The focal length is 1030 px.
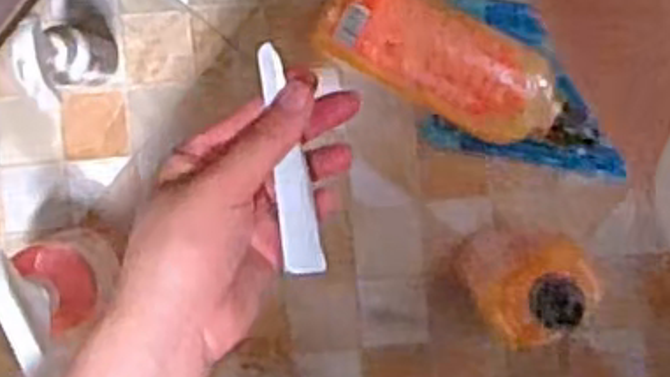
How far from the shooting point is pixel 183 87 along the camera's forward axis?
0.771 metres

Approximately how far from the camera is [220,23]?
30.26 inches

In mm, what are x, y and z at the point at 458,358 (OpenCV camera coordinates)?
(94, 129, 796)

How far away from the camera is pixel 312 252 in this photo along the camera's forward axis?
0.488 metres

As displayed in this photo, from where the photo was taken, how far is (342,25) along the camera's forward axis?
714 millimetres

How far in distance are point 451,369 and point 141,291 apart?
42.2 cm

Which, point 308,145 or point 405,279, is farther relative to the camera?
point 405,279

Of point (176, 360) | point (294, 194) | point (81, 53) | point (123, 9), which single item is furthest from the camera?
point (123, 9)

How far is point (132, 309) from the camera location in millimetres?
422

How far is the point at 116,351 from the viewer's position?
420mm

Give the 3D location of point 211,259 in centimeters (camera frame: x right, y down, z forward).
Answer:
(-5.2, 3.0, 43.1)

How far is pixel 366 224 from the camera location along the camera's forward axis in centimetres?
78.3

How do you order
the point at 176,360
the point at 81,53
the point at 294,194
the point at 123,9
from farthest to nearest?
the point at 123,9, the point at 81,53, the point at 294,194, the point at 176,360

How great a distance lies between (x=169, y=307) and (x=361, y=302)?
0.381 meters

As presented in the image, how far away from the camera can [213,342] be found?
17.25 inches

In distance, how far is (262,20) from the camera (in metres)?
0.770

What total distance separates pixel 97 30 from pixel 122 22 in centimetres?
2.2

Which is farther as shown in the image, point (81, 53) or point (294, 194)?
point (81, 53)

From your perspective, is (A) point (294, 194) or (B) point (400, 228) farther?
(B) point (400, 228)

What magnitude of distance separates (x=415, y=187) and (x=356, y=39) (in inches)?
5.01

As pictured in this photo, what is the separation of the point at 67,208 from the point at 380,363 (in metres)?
0.269

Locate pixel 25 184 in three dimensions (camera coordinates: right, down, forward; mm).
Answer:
(-235, -3, 774)
